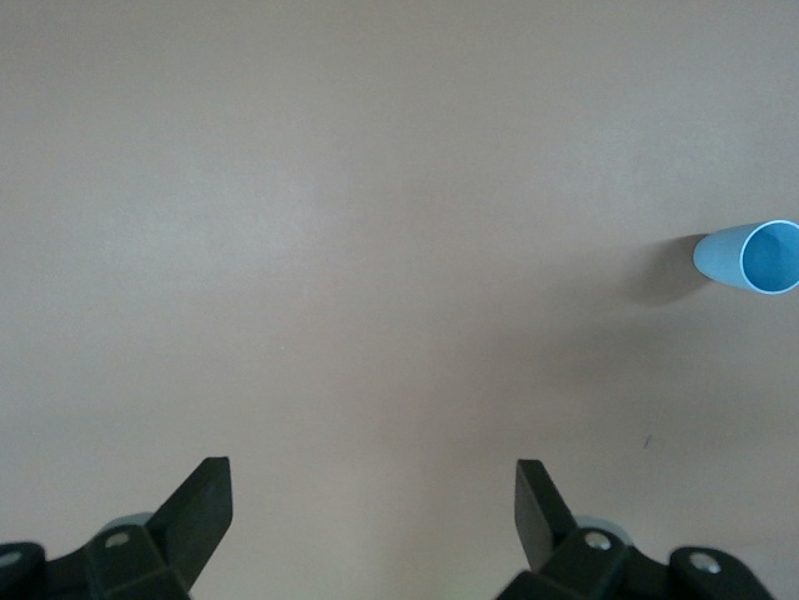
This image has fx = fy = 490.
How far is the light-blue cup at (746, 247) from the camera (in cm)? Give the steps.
Physical span ≈ 7.0 cm
Opposite edges: (746, 225), (746, 289)
Span in the image = 289 - 225 = 64 px
Depth = focal length · physical span / span in the image = 490 · 7.0 / 64 = 53.6 cm
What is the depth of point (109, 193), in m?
0.59
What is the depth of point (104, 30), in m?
0.56
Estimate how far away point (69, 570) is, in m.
0.10
